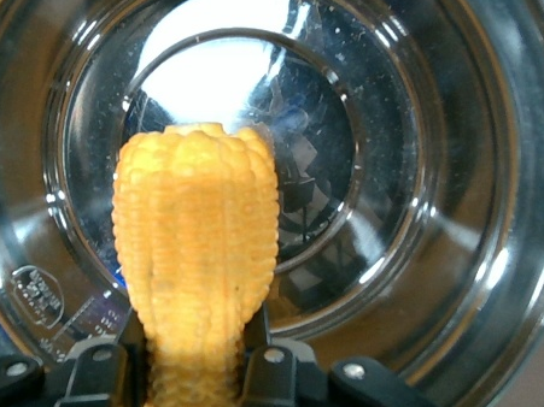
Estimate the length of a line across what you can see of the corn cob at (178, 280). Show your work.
Actual size ~ 4.1 cm
Edges: (126, 280), (272, 280)
Size in pixels = 272 - 126 = 146 px
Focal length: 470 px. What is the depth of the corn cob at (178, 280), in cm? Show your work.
Distance = focal length * actual size / size in pixels = 470 * 4.1 / 146 = 13.2 cm
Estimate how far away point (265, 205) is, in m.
0.130
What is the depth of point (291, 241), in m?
0.250
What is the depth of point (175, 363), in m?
0.124
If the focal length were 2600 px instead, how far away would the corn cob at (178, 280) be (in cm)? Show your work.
Distance = focal length * actual size / size in pixels = 2600 * 4.1 / 146 = 73.0 cm
